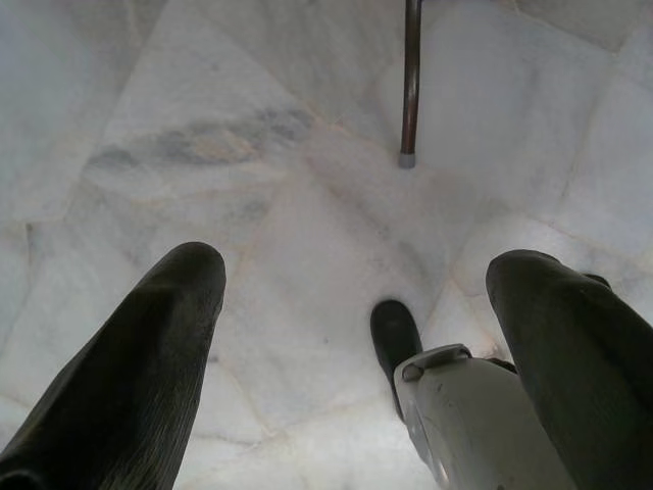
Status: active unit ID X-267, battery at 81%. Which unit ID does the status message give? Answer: X-267
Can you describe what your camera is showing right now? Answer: I'm looking down at a pale marble floor with grey veining and irregular slabs. My two dark gripper fingers reach in from the bottom, with a light grey object and a rounded black shape between them near the right finger. At the top, a thin brown rod with a grey tip comes down to the floor.
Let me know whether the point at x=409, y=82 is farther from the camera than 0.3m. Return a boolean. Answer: True
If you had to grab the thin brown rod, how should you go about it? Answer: Close the fingers gently around the shaft above its grey tip, and don't pull hard in case it is attached to something.
